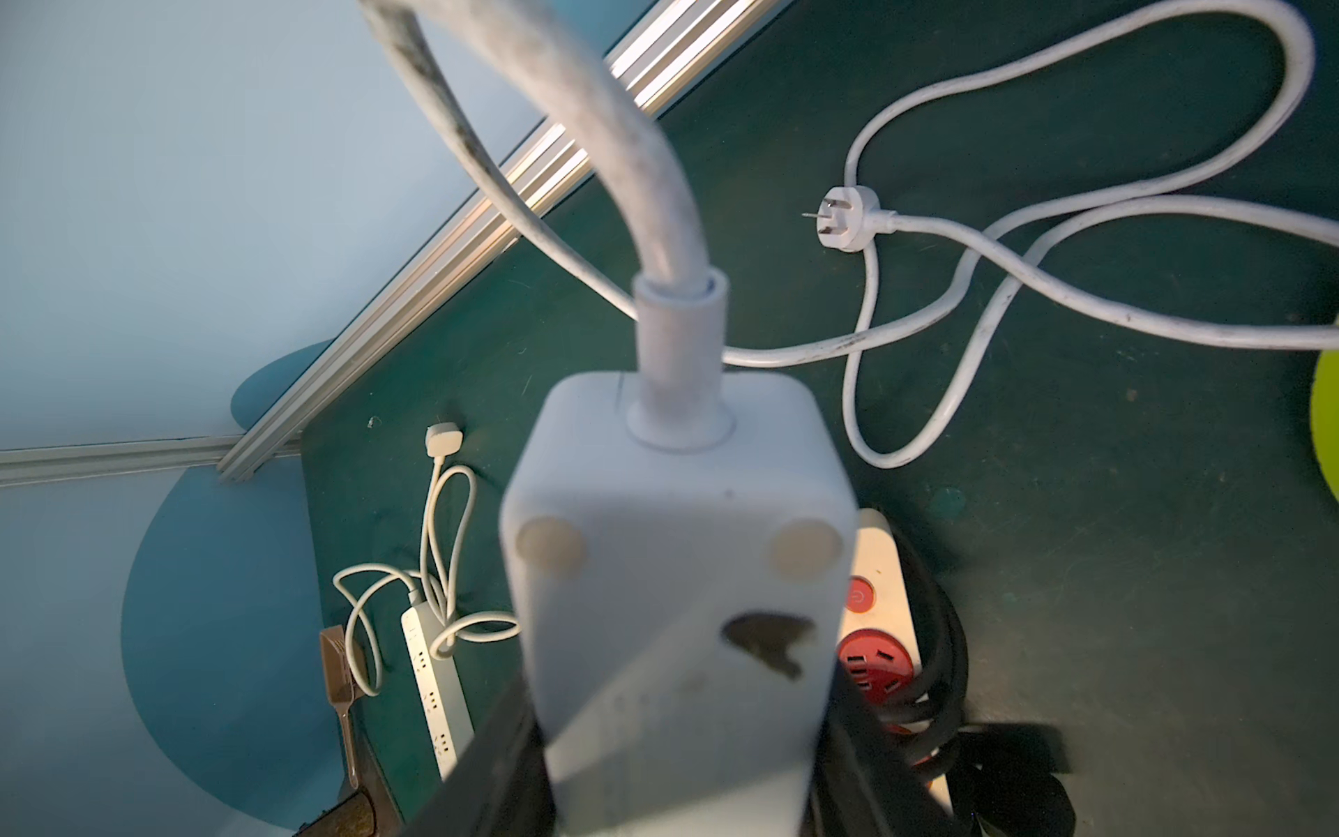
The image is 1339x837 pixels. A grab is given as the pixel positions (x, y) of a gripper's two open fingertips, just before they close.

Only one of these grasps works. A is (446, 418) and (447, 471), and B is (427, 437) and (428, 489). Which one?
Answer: A

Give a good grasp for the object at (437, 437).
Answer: [[442, 418], [452, 464]]

